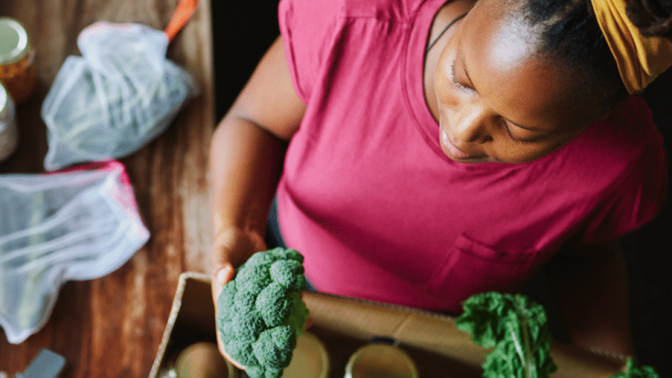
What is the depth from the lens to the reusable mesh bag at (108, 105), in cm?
114.1
